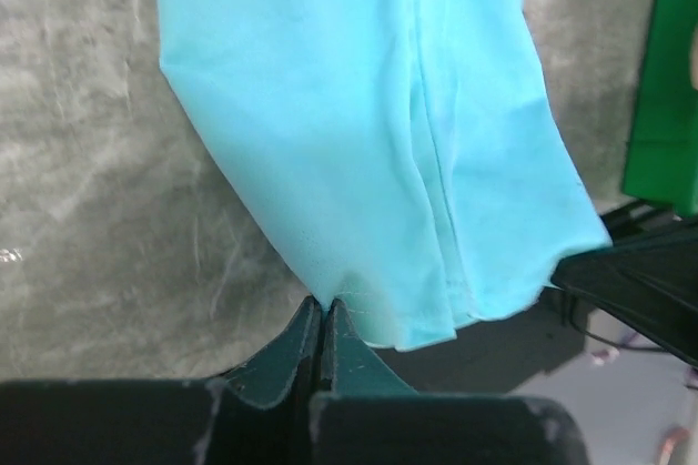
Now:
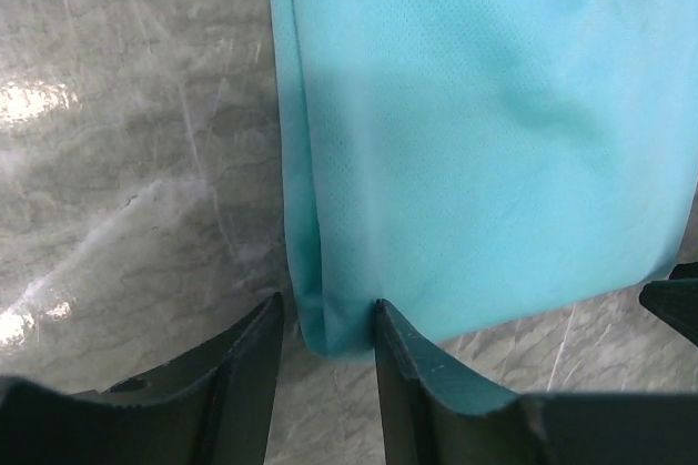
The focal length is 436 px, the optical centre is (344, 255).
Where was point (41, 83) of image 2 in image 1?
out of view
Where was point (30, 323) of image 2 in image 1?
out of view
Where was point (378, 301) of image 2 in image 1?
moved
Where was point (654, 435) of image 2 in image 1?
on the gripper
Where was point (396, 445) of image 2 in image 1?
on the gripper
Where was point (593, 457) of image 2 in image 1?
on the gripper
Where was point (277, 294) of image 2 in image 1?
moved
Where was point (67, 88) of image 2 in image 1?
out of view
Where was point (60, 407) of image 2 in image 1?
on the gripper
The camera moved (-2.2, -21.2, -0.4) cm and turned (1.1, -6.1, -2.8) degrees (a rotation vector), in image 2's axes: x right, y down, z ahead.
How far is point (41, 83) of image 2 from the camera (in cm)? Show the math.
In image 1: out of view, so can't triangulate
Depth by eye ≈ 11.0 cm
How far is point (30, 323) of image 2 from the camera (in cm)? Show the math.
In image 1: out of view, so can't triangulate
Depth by eye ≈ 12.1 cm
